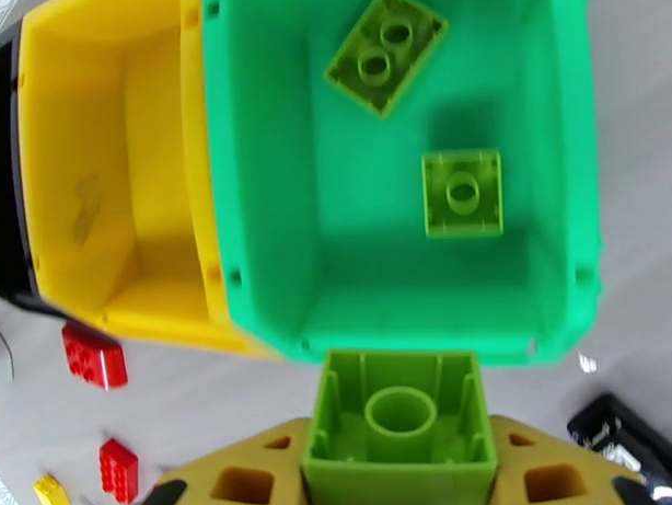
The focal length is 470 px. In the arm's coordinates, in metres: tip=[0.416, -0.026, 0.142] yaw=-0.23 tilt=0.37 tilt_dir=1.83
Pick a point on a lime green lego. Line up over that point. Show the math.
Lime green lego: pixel (400, 434)
Spot straight below the gripper: (415, 442)
Gap right in the picture ≈ -0.001 m
Gap up in the picture ≈ 0.011 m
Picture right, in the arm's axes = (cos(yaw), sin(yaw)) = (cos(-0.23), sin(-0.23)) = (0.974, -0.228)
Picture up, in the arm's axes = (-sin(yaw), cos(yaw)) = (0.228, 0.974)
Move = gap right × picture right + gap up × picture up = -0.001 × (0.974, -0.228) + 0.011 × (0.228, 0.974) = (0.002, 0.011) m
New position = tip + move = (0.416, -0.026) + (0.002, 0.011) = (0.418, -0.015) m
Distance to move = √(0.002² + 0.011²) = 0.011 m
Lined up to begin with (within 0.02 m)? 0.011 < 0.02, so yes
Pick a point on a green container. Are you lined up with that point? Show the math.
Green container: pixel (217, 149)
Spot straight below the gripper: (415, 442)
Gap right in the picture ≈ -0.071 m
Gap up in the picture ≈ 0.061 m
Picture right, in the arm's axes = (cos(yaw), sin(yaw)) = (cos(-0.23), sin(-0.23)) = (0.974, -0.228)
Picture up, in the arm's axes = (-sin(yaw), cos(yaw)) = (0.228, 0.974)
Move = gap right × picture right + gap up × picture up = -0.071 × (0.974, -0.228) + 0.061 × (0.228, 0.974) = (-0.055, 0.076) m
New position = tip + move = (0.416, -0.026) + (-0.055, 0.076) = (0.361, 0.050) m
Distance to move = √((-0.055)² + 0.076²) = 0.094 m
Lined up (within 0.02 m)? 0.094 ≥ 0.02, so no
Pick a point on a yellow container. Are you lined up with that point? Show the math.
Yellow container: pixel (102, 160)
Spot straight below the gripper: (415, 442)
Gap right in the picture ≈ -0.187 m
Gap up in the picture ≈ 0.060 m
Picture right, in the arm's axes = (cos(yaw), sin(yaw)) = (cos(-0.23), sin(-0.23)) = (0.974, -0.228)
Picture up, in the arm's axes = (-sin(yaw), cos(yaw)) = (0.228, 0.974)
Move = gap right × picture right + gap up × picture up = -0.187 × (0.974, -0.228) + 0.060 × (0.228, 0.974) = (-0.168, 0.101) m
New position = tip + move = (0.416, -0.026) + (-0.168, 0.101) = (0.248, 0.075) m
Distance to move = √((-0.168)² + 0.101²) = 0.196 m
Lined up (within 0.02 m)? 0.196 ≥ 0.02, so no
